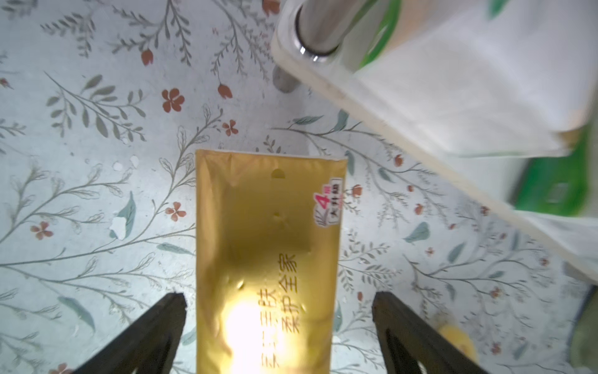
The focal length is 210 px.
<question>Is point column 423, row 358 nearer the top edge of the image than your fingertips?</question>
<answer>No.</answer>
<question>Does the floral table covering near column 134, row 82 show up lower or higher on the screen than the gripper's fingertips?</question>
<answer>Higher.</answer>
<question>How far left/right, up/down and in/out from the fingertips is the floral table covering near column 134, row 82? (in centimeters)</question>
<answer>Left: 10.4 centimeters / up: 8.2 centimeters / forward: 9.7 centimeters.</answer>
